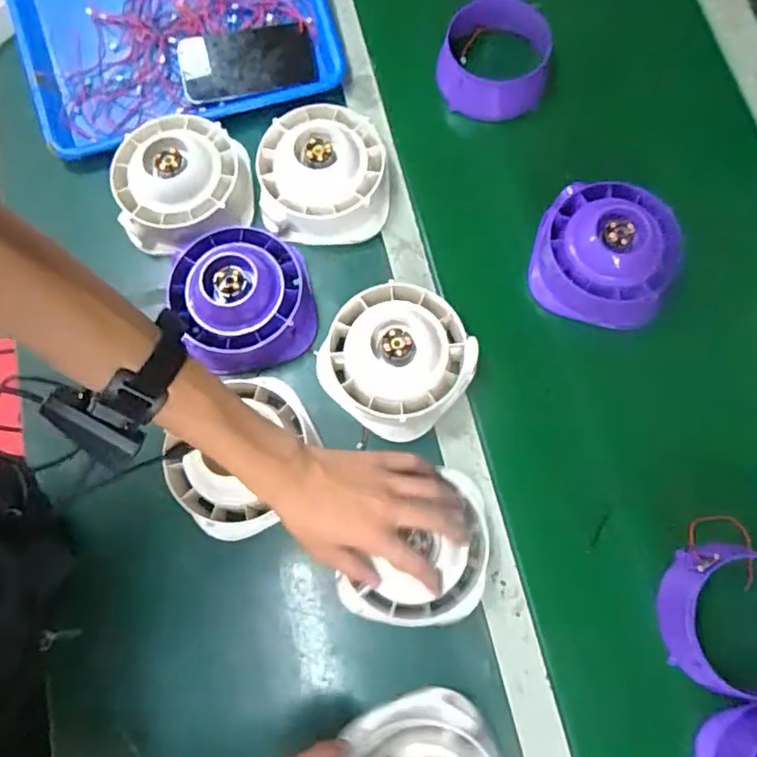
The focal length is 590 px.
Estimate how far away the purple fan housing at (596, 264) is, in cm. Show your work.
Endpoints: (530, 255), (682, 255)
Actual span ≈ 15.3 cm
Apparent span = 682 - 530 = 152 px
Distance = focal length * actual span / apparent span = 590 * 15.3 / 152 = 59.4 cm
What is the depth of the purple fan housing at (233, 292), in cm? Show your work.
Endpoints: (167, 302), (316, 302)
Actual span ≈ 14.6 cm
Apparent span = 316 - 167 = 149 px
Distance = focal length * actual span / apparent span = 590 * 14.6 / 149 = 57.8 cm
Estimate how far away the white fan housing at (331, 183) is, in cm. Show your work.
Endpoints: (322, 103), (322, 245)
Actual span ≈ 14.8 cm
Apparent span = 245 - 103 = 142 px
Distance = focal length * actual span / apparent span = 590 * 14.8 / 142 = 61.5 cm
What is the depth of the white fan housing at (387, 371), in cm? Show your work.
Endpoints: (449, 304), (347, 413)
Actual span ≈ 14.2 cm
Apparent span = sqrt((449 - 347)^2 + (413 - 304)^2) = 149 px
Distance = focal length * actual span / apparent span = 590 * 14.2 / 149 = 56.2 cm
